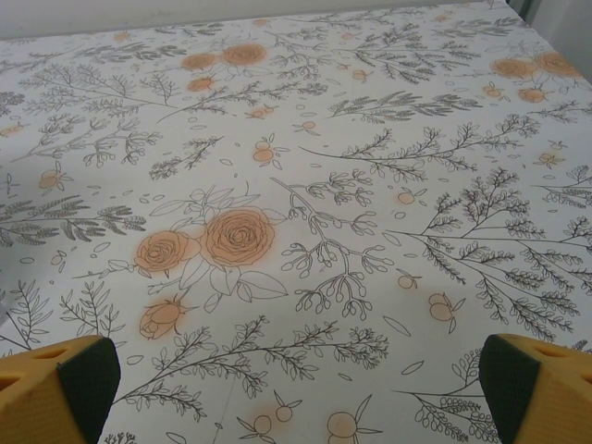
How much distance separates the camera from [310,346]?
0.522 ft

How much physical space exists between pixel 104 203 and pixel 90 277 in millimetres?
53

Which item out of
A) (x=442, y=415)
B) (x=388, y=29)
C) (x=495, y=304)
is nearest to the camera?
(x=442, y=415)

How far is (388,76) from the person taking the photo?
0.292 m

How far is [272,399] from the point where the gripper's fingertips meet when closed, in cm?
6.6

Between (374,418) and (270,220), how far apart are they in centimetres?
11.0

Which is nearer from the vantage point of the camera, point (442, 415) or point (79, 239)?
point (442, 415)

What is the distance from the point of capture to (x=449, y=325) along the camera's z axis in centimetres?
16.2

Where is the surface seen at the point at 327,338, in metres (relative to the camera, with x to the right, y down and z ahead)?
(0.014, 0.052, 0.161)

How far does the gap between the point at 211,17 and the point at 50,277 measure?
35.1 cm

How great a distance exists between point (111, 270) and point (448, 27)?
13.79 inches

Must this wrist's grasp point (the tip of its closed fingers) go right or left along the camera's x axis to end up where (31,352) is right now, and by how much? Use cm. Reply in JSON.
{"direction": "left", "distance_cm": 6.0}

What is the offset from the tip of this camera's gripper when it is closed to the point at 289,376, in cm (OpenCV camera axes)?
(-0.4, 3.1, 5.8)

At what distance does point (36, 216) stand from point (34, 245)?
2.3 cm

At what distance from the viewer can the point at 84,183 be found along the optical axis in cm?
23.1

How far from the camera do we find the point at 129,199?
0.220 metres

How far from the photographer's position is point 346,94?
278 millimetres

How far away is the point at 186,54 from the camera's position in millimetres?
332

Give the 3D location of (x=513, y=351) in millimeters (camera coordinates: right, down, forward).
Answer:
(48, 29, 81)

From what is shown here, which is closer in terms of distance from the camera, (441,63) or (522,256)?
(522,256)

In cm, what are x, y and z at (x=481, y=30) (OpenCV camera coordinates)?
(17.0, -17.5, 33.2)

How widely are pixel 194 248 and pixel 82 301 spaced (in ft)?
0.194

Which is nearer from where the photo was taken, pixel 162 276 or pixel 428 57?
pixel 162 276

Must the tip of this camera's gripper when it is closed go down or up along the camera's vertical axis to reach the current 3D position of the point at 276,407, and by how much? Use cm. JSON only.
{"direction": "down", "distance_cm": 4.0}

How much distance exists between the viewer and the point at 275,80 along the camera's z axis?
11.63 inches

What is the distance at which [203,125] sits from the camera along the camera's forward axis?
0.263 meters

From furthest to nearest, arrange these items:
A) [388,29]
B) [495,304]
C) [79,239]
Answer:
[388,29]
[79,239]
[495,304]
